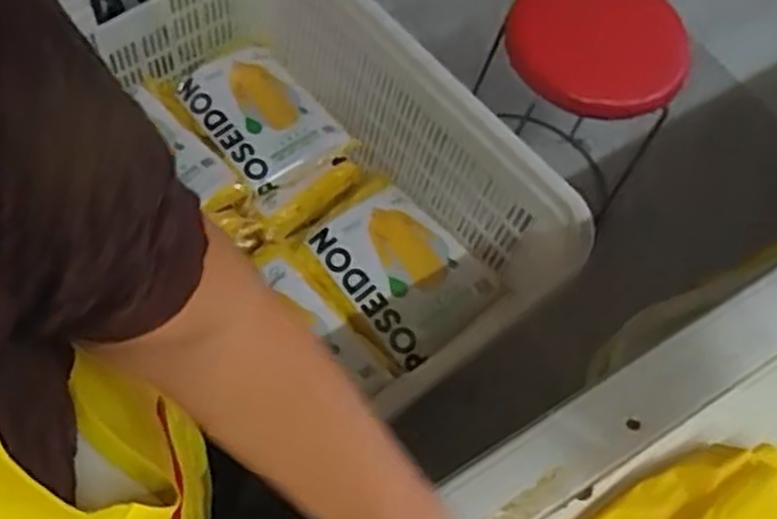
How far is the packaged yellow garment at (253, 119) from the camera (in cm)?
143.3
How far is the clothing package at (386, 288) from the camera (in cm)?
130.3
